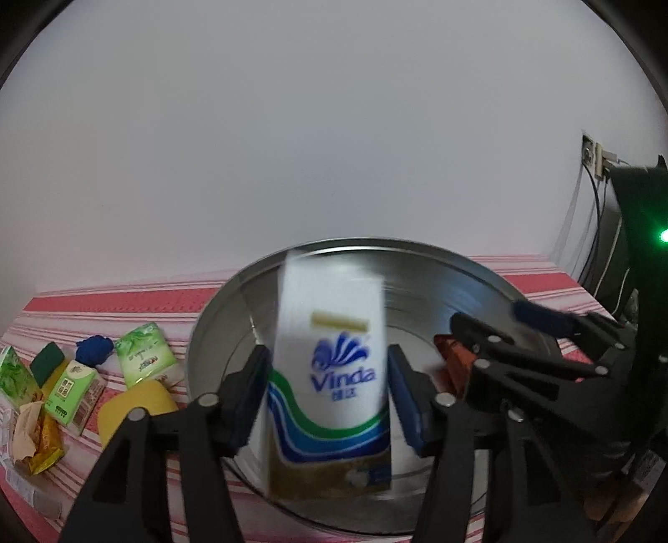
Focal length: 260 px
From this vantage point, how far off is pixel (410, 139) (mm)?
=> Close to 275 mm.
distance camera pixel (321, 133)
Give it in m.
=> The depth is 0.265 m.
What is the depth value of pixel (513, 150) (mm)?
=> Its depth is about 275 mm.
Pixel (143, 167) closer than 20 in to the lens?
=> yep
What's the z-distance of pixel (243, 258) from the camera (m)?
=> Depth: 0.355 m.
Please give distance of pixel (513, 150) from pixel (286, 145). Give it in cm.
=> It's about 33.3 cm.
